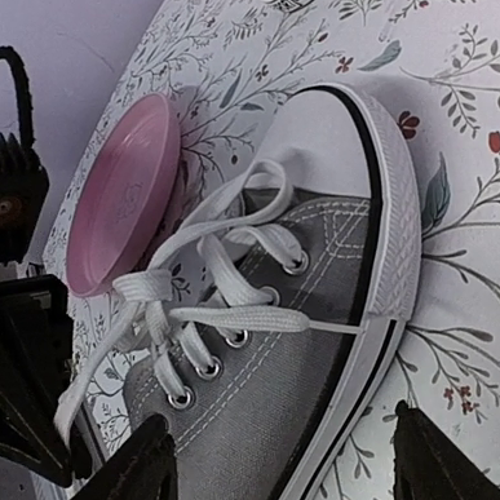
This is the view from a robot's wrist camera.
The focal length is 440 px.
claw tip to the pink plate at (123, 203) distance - 35 cm
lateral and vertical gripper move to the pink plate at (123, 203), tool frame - left 15 cm; down 8 cm
